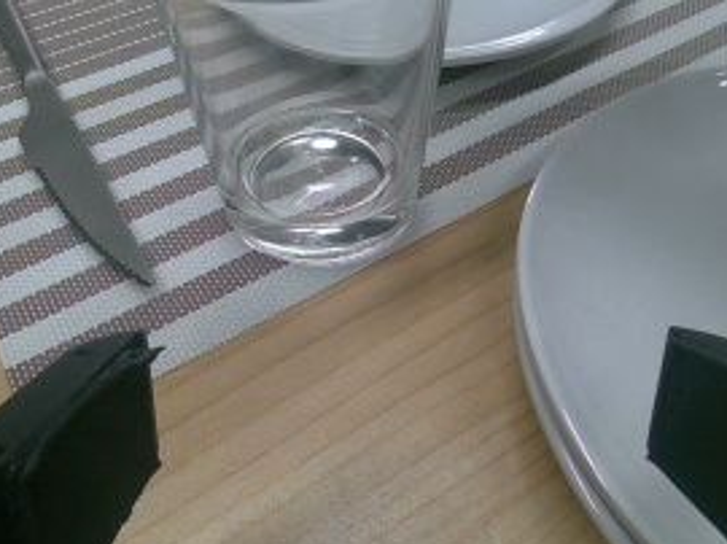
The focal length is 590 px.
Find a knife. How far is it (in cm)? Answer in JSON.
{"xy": [55, 146], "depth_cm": 20.8}
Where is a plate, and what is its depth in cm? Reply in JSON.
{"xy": [717, 216], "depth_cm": 18.0}
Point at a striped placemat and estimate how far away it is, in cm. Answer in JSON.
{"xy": [60, 300], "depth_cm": 17.5}
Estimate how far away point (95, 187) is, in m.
0.196
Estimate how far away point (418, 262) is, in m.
0.181
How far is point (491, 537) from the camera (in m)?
0.134
